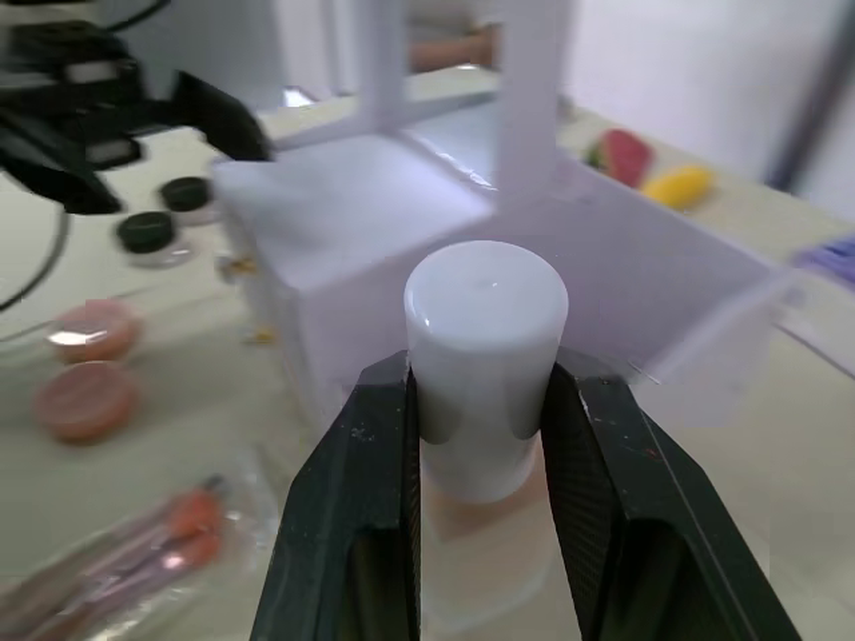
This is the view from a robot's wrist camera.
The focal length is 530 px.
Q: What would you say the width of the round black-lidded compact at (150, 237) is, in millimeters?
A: about 47 millimeters
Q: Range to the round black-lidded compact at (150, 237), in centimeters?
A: about 45 centimeters
